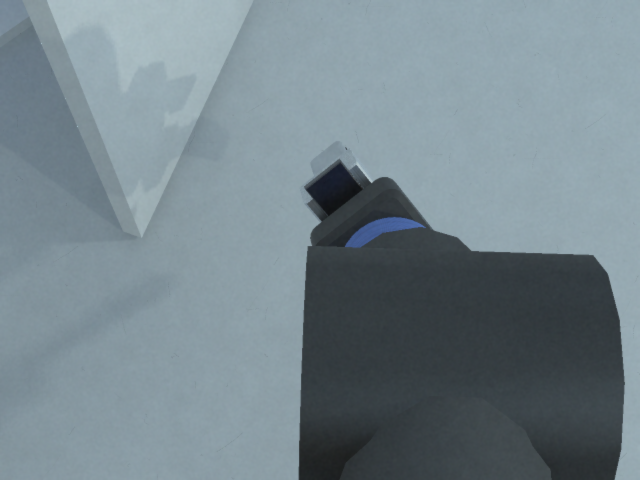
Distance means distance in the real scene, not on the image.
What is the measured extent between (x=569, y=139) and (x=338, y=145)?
22.5 cm

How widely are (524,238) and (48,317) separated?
32.9 cm

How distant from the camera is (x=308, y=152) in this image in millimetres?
741

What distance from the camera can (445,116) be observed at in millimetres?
753

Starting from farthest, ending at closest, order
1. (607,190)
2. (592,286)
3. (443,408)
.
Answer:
1. (607,190)
2. (592,286)
3. (443,408)

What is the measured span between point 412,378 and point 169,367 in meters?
0.379

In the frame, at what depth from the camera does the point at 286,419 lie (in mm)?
667

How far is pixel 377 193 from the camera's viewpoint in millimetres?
483

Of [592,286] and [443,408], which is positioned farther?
[592,286]

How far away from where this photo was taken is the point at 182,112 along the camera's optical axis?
70.6cm

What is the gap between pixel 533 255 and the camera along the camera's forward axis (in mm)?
366

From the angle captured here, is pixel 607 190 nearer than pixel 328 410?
No

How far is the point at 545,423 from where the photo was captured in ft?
1.070

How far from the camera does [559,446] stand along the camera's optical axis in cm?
32.7

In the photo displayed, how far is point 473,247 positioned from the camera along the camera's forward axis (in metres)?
0.713

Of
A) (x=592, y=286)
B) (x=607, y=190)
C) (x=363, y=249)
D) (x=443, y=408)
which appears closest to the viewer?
(x=443, y=408)

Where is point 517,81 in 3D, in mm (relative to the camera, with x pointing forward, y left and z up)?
(764, -146, 117)

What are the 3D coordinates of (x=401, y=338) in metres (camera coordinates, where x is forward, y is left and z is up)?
(0.330, -0.026, -0.031)

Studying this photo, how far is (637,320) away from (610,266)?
41mm

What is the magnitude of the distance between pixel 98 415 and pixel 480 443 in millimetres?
405

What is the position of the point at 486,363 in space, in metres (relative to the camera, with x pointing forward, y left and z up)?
(0.327, -0.053, -0.039)

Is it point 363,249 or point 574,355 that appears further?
point 363,249

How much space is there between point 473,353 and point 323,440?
5.5 centimetres
